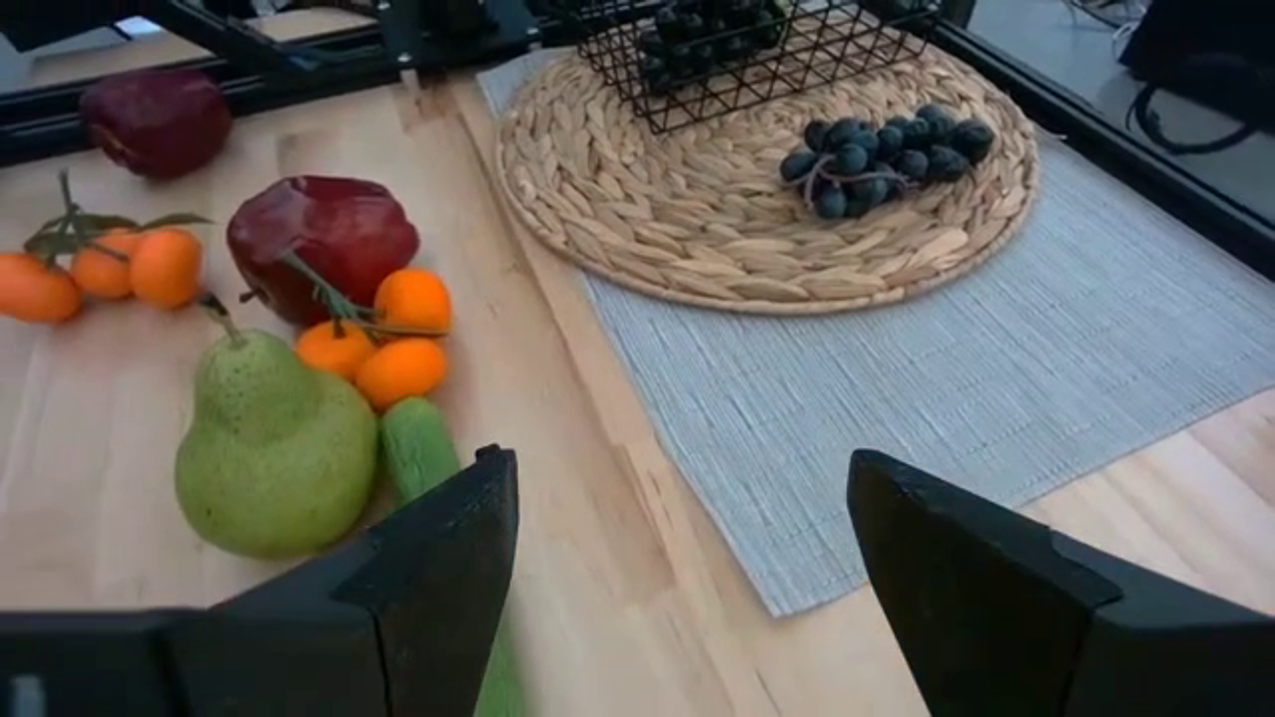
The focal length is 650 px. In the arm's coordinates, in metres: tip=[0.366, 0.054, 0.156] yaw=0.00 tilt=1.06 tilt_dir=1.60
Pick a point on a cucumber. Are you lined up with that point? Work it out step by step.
Cucumber: at (417, 447)
Spot straight below the gripper: (684, 710)
Error right in the picture: about -0.108 m
Error up in the picture: about 0.093 m
Picture right, in the arm's axes = (cos(yaw), sin(yaw)) = (cos(0.00), sin(0.00)) = (1.000, 0.000)
Picture up, in the arm's axes = (-sin(yaw), cos(yaw)) = (0.000, 1.000)
Move = error right * picture right + error up * picture up = -0.108 * (1.000, 0.000) + 0.093 * (0.000, 1.000) = (-0.108, 0.093) m
Target = tip + move = (0.366, 0.054) + (-0.108, 0.093) = (0.258, 0.147) m
Length of the move = sqrt((-0.108)^2 + 0.093^2) = 0.143 m
Lined up (within 0.02 m)? 0.143 >= 0.02, so no
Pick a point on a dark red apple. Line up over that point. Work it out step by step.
Dark red apple: at (327, 228)
Spot straight below the gripper: (684, 710)
Error right in the picture: about -0.165 m
Error up in the picture: about 0.200 m
Picture right, in the arm's axes = (cos(yaw), sin(yaw)) = (cos(0.00), sin(0.00)) = (1.000, 0.000)
Picture up, in the arm's axes = (-sin(yaw), cos(yaw)) = (0.000, 1.000)
Move = error right * picture right + error up * picture up = -0.165 * (1.000, 0.000) + 0.200 * (0.000, 1.000) = (-0.165, 0.200) m
Target = tip + move = (0.366, 0.054) + (-0.165, 0.200) = (0.201, 0.254) m
Length of the move = sqrt((-0.165)^2 + 0.200^2) = 0.259 m
Lined up before moving (within 0.02 m)? 0.259 >= 0.02, so no
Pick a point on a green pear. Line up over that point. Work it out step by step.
Green pear: at (269, 443)
Spot straight below the gripper: (684, 710)
Error right in the picture: about -0.149 m
Error up in the picture: about 0.075 m
Picture right, in the arm's axes = (cos(yaw), sin(yaw)) = (cos(0.00), sin(0.00)) = (1.000, 0.000)
Picture up, in the arm's axes = (-sin(yaw), cos(yaw)) = (0.000, 1.000)
Move = error right * picture right + error up * picture up = -0.149 * (1.000, 0.000) + 0.075 * (0.000, 1.000) = (-0.149, 0.075) m
Target = tip + move = (0.366, 0.054) + (-0.149, 0.075) = (0.217, 0.129) m
Length of the move = sqrt((-0.149)^2 + 0.075^2) = 0.167 m
Lined up before moving (within 0.02 m)? 0.167 >= 0.02, so no
